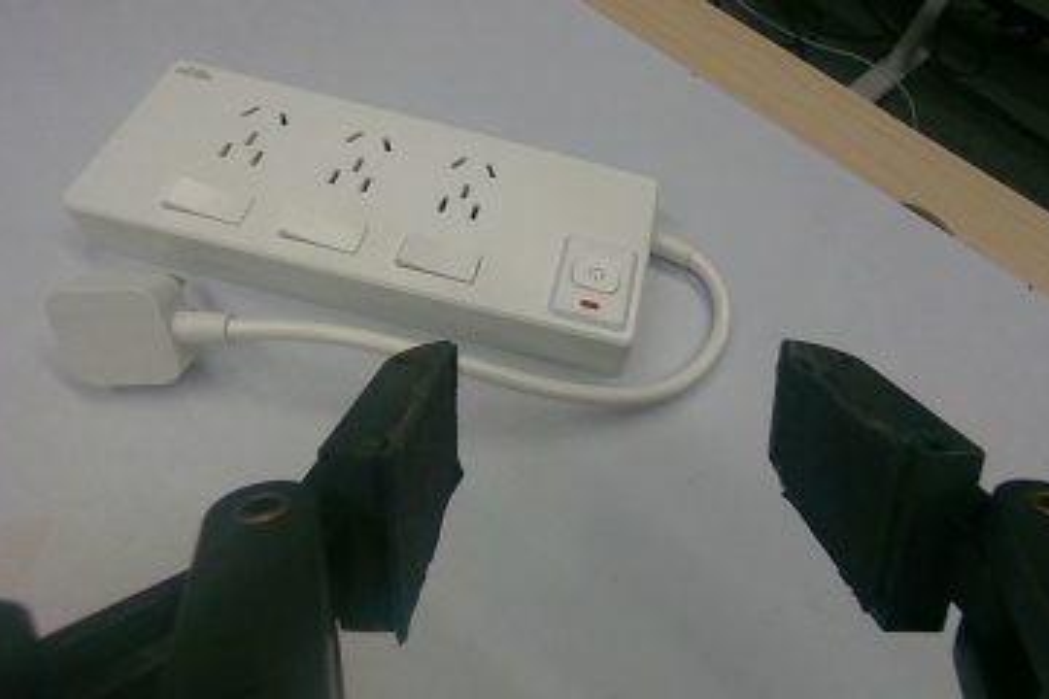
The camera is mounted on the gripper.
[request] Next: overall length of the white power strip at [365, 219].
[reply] about 21.4 centimeters
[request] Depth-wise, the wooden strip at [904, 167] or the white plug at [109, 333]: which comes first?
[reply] the white plug
